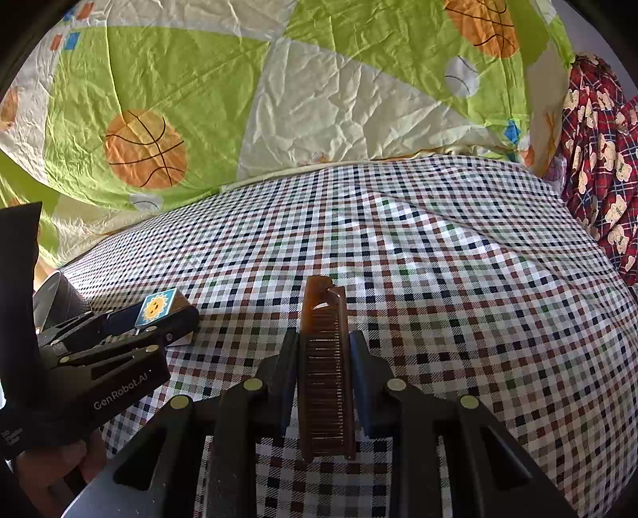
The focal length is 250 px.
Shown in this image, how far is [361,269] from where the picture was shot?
19.0cm

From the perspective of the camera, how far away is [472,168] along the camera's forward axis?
261 mm

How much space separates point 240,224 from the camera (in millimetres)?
277

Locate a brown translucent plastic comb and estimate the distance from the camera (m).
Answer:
(325, 359), 0.107 m

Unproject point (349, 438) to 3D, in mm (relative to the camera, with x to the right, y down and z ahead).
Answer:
(12, 68, 84)

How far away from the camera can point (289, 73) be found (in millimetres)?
230

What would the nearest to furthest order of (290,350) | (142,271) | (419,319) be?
(290,350), (419,319), (142,271)

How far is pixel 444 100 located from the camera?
0.816ft

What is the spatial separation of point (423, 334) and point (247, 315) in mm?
125

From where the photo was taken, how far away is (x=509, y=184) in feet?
0.765

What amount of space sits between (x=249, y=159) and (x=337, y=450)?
35.3 cm

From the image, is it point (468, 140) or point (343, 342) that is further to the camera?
point (468, 140)

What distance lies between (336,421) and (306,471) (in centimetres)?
4.3

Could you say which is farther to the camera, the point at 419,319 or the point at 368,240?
the point at 368,240

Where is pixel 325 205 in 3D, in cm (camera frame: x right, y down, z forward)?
(0.4, -7.7, 26.7)

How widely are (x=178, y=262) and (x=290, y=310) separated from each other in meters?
0.171

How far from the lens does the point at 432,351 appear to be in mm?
131

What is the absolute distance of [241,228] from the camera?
0.886ft
